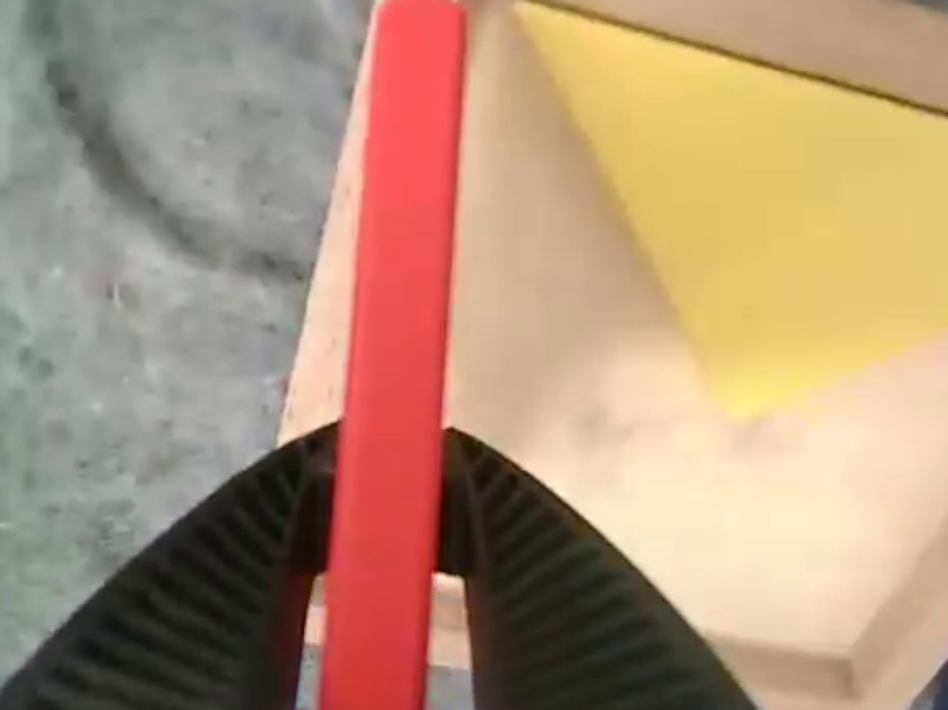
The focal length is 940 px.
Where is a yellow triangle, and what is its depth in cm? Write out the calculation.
Position in the image: (792, 221)
Edge pixels: (735, 415), (825, 84)
Size in pixels = sqrt((825 - 735)^2 + (415 - 84)^2) = 343 px
Real size: about 4.8 cm
Distance = focal length * real size / size in pixels = 940 * 4.8 / 343 = 13.2 cm
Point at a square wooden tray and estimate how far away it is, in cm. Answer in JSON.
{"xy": [751, 3], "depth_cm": 11.1}
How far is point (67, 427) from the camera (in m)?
0.15
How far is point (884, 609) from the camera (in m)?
0.17
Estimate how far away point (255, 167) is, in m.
0.13
